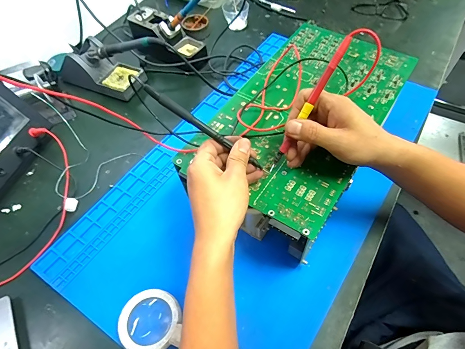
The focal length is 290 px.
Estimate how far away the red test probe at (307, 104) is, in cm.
33.0
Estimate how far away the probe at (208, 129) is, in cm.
33.3
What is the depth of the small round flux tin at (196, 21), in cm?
71.5
